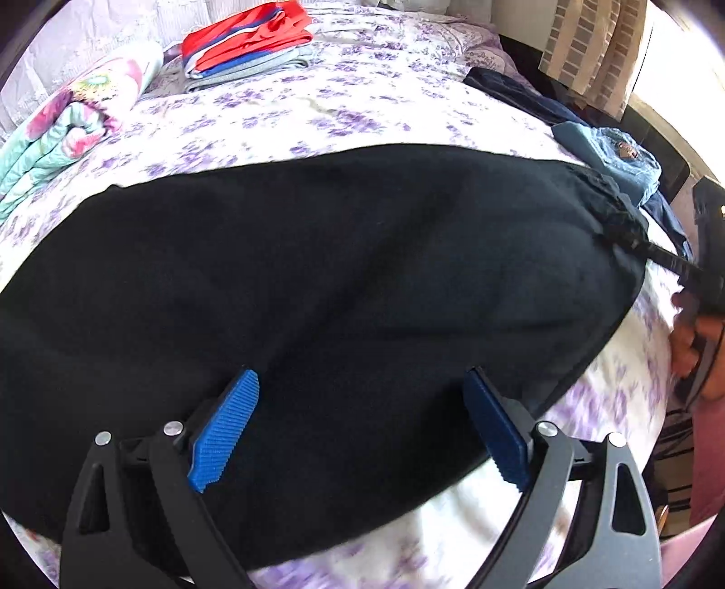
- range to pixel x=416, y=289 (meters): 0.119
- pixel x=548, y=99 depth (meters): 0.352
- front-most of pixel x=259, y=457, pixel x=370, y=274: pixel x=259, y=457
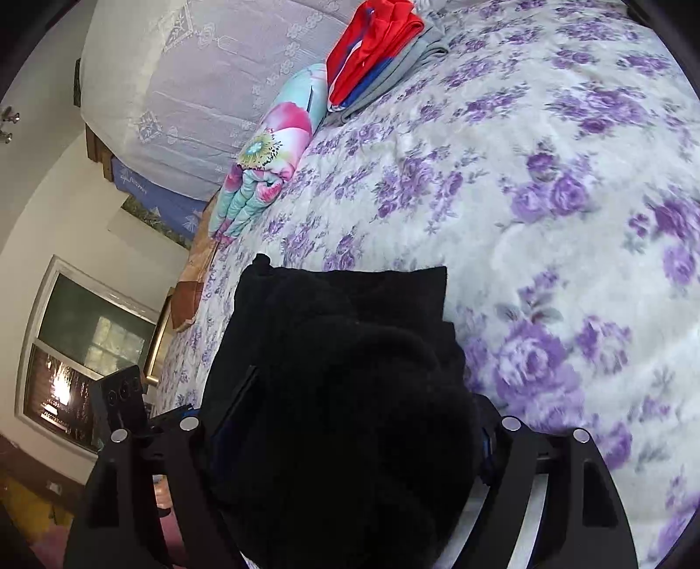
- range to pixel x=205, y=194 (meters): 1.034
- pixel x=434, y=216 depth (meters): 0.158
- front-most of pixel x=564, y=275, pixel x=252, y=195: pixel x=564, y=275
